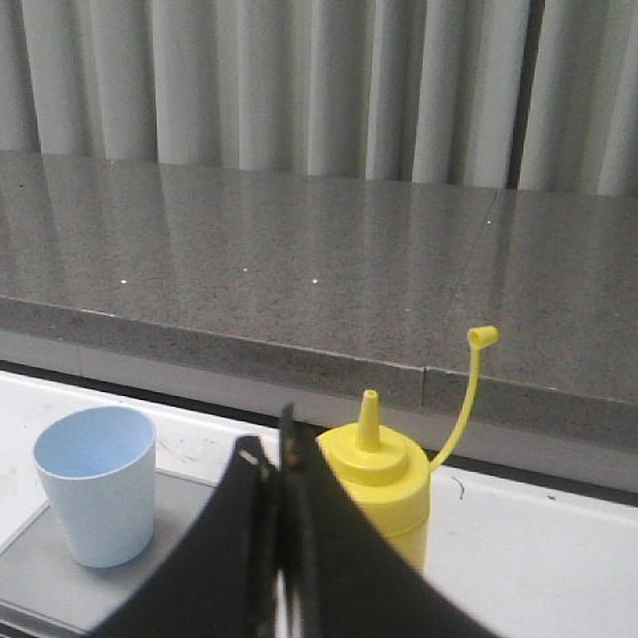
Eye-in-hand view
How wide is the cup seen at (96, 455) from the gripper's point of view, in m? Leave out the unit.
0.066
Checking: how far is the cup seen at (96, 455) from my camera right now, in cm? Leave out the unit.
43.8
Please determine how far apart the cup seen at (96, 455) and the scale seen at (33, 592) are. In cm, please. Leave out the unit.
8.9
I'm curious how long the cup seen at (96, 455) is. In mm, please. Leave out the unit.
100
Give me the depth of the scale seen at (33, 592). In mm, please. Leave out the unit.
412
